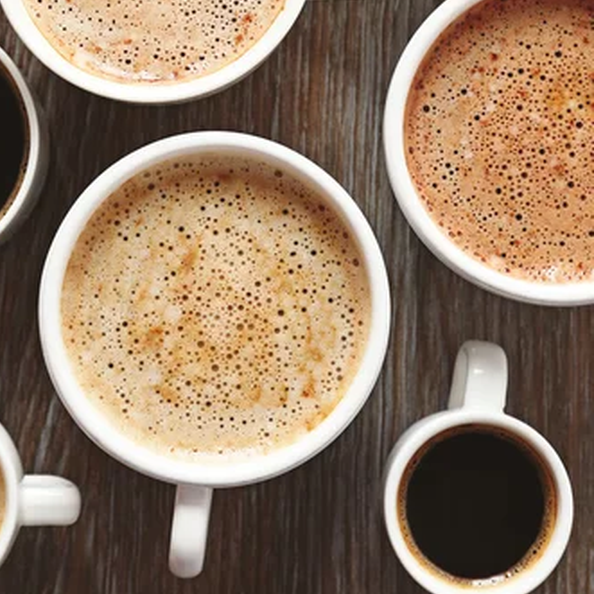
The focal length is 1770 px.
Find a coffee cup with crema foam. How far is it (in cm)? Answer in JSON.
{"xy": [212, 318], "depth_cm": 49.7}
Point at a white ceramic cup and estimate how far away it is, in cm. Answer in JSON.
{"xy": [191, 469], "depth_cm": 48.5}
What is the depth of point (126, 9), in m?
0.505
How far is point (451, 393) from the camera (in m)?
0.538
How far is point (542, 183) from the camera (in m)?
0.500
